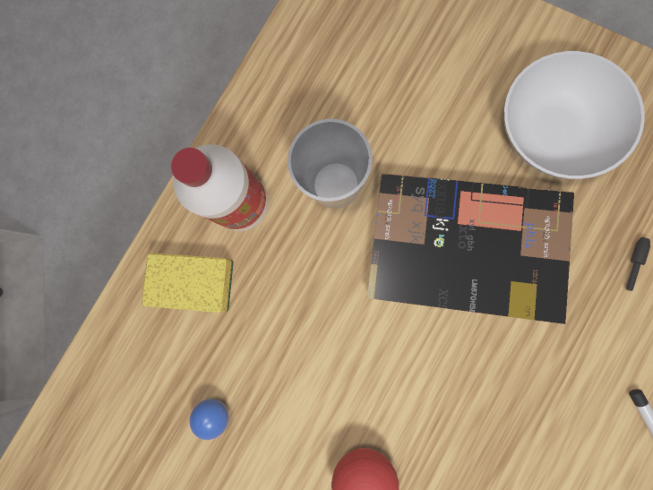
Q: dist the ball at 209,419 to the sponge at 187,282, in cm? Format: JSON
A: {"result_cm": 14.1}
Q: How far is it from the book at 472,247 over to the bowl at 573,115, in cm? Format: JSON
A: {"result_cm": 19.0}
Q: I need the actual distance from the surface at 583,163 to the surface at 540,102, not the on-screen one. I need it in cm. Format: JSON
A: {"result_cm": 8.1}
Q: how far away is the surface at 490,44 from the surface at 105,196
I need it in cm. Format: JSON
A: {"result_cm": 139.5}
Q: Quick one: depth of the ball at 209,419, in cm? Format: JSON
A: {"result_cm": 42.4}
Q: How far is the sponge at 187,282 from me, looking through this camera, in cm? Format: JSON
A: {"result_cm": 45.1}
